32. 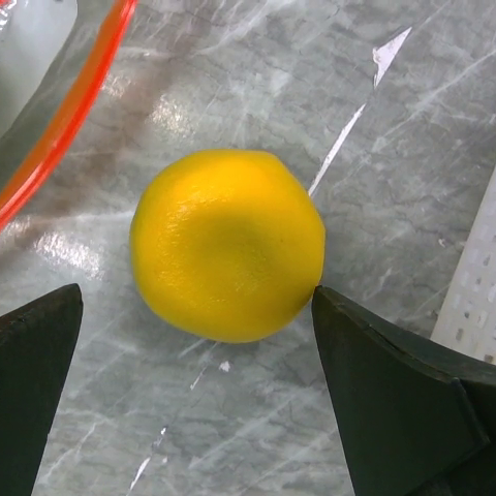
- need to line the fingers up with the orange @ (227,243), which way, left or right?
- right
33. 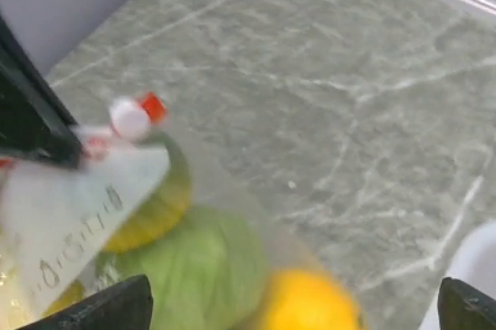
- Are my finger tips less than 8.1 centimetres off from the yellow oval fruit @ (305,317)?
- no
